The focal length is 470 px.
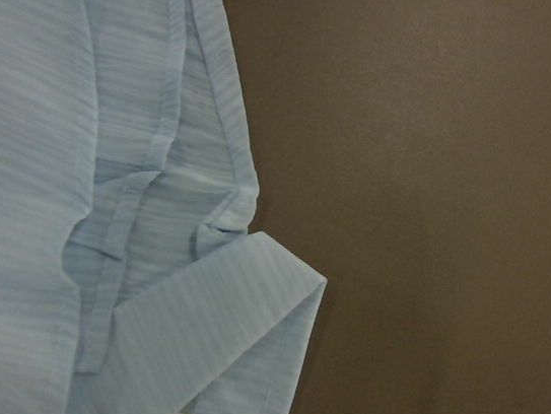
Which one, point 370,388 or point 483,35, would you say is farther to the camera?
point 483,35

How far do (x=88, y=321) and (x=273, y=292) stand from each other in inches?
3.13

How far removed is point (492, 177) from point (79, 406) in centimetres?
21.7

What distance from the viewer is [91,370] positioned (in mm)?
201

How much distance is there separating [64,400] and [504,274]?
0.208 m

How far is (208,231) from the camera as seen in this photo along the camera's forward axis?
209mm

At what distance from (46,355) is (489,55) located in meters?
0.254

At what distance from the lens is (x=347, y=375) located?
8.43 inches

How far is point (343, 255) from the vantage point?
0.220m

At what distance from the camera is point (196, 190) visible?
213 mm

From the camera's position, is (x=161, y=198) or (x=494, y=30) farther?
(x=494, y=30)

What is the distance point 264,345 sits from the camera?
0.688 ft

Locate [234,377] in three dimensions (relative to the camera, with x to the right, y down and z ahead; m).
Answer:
(-0.018, 0.075, 0.206)

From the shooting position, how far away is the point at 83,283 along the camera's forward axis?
205 millimetres

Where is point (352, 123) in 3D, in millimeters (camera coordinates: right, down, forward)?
(37, -41, 226)

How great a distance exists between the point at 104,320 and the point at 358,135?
0.142m

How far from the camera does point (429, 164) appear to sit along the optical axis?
0.229 meters

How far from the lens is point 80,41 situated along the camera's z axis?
218 mm

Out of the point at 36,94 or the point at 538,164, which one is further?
the point at 538,164

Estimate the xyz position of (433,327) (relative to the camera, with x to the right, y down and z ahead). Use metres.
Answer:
(0.075, 0.057, 0.221)

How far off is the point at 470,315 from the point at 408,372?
4.1cm
